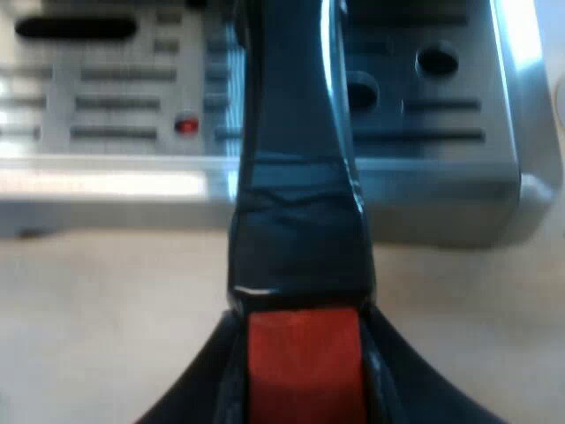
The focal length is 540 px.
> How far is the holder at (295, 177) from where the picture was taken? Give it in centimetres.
About 9.9 centimetres.
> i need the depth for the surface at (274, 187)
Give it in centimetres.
Roughly 9.8 centimetres from the viewpoint.
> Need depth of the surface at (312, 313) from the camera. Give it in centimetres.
The depth is 9.1 centimetres.
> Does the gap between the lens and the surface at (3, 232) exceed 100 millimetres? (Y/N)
Y
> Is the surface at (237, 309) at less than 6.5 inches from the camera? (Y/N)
Y
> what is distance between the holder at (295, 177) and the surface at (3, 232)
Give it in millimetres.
Around 201 millimetres, point to point.
